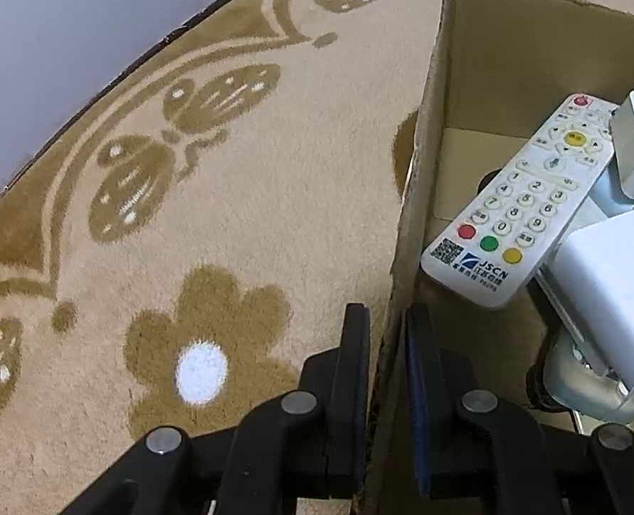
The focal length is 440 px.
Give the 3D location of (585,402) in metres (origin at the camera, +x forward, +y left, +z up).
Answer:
(0.154, -0.109, -0.066)

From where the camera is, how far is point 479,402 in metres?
0.078

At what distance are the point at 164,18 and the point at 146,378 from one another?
111.0 cm

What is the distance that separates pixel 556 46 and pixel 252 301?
0.210 m

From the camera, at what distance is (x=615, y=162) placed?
0.557 ft

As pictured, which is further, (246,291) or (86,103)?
(86,103)

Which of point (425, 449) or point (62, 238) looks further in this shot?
point (62, 238)

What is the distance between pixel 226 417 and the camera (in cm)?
21.2

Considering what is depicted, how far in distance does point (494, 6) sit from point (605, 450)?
193mm

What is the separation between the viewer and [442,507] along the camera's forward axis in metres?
0.163

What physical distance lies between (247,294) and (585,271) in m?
0.170

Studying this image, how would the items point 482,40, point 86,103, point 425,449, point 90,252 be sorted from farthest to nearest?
point 86,103, point 90,252, point 482,40, point 425,449

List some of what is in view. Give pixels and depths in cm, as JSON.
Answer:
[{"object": "white remote", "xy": [525, 202], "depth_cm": 17.0}, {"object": "open cardboard box", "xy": [507, 60], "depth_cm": 19.7}]

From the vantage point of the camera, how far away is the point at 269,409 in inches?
3.22

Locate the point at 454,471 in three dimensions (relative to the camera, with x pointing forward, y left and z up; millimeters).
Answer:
(67, -22, -38)

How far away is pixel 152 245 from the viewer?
275mm

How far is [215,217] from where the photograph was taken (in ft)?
0.893

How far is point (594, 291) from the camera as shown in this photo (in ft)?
0.428
